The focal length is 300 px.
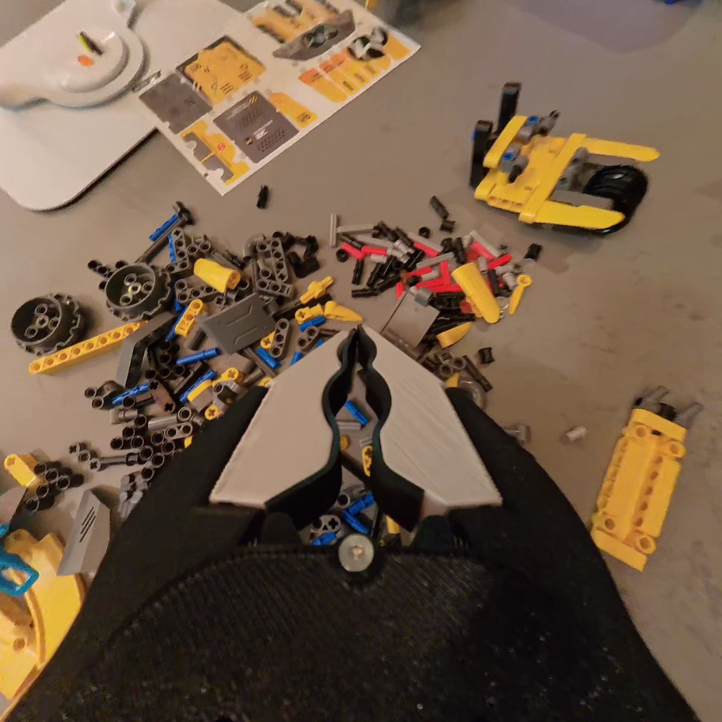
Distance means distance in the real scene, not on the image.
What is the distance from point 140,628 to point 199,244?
0.648ft

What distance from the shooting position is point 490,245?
0.185m

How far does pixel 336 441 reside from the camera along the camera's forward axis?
3.07 inches

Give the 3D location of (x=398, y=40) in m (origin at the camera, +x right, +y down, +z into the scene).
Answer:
(0.030, -0.251, 0.237)

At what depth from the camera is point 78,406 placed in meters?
0.177

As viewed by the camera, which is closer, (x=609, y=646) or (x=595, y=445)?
(x=609, y=646)

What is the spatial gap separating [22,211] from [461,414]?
0.318 metres

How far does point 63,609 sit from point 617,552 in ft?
0.868

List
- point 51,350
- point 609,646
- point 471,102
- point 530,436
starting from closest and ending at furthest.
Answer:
point 609,646, point 530,436, point 51,350, point 471,102

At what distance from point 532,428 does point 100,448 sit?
0.239 meters

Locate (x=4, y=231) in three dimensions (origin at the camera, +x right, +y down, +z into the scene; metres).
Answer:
(-0.246, -0.089, 0.209)

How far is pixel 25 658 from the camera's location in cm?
14.1

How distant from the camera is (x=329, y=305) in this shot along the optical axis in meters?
0.177

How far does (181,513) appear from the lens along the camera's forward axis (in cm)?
6.2

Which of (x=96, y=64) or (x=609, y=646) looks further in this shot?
(x=96, y=64)

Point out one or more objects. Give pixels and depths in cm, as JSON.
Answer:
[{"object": "sticker sheet", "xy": [266, 97], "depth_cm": 22.7}, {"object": "yellow panel", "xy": [640, 477], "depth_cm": 14.9}]

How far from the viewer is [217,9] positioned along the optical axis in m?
0.250

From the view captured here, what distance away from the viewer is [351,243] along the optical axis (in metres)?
0.191
